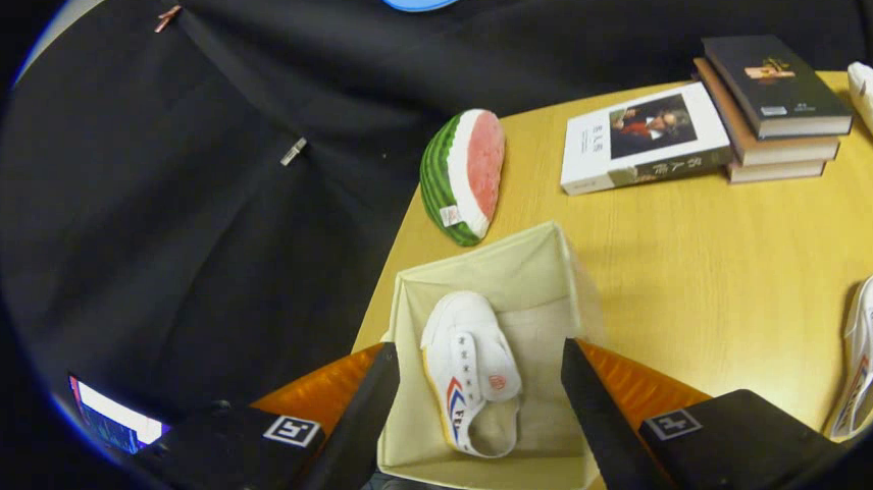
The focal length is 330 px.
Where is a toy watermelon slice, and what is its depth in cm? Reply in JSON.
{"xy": [462, 176], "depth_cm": 54.8}
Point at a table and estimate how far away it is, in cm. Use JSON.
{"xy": [717, 275], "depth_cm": 33.8}
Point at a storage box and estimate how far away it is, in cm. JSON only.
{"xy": [522, 265], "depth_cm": 34.0}
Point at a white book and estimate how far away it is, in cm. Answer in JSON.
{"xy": [640, 139], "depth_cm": 46.1}
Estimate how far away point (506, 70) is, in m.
0.726
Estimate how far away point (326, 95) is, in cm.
81.3
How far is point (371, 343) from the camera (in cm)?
55.2
